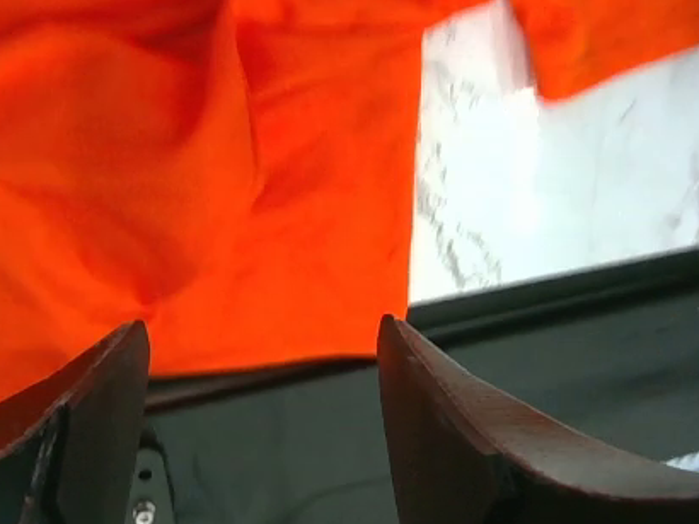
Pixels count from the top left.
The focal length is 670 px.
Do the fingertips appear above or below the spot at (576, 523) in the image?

Above

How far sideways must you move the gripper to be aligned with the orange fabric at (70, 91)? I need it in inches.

2.5in left

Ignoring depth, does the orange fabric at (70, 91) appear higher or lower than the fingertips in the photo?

Higher

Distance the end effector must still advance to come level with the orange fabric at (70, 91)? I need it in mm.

Around 104mm

